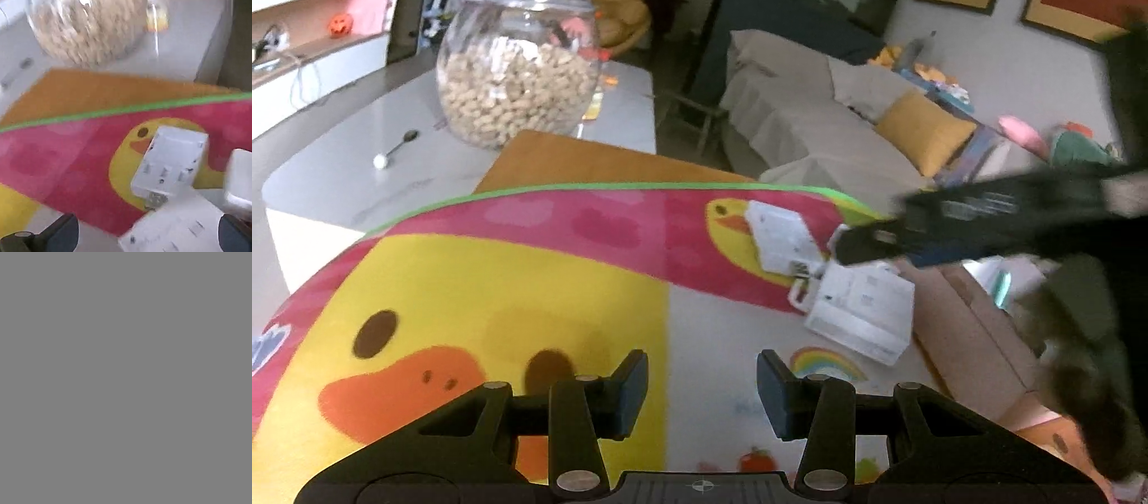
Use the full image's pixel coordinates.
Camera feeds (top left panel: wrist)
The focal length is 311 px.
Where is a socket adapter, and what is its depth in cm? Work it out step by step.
Position in the image: (170, 166)
Opposite edges: (144, 155), (194, 178)
Size in the image = sqrt((194 - 144)^2 + (178 - 155)^2) = 55 px
Actual size: about 4.8 cm
Depth = focal length * actual size / size in the image = 311 * 4.8 / 55 = 27.1 cm
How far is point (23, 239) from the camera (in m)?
0.096
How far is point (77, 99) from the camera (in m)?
0.379
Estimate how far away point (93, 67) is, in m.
0.645
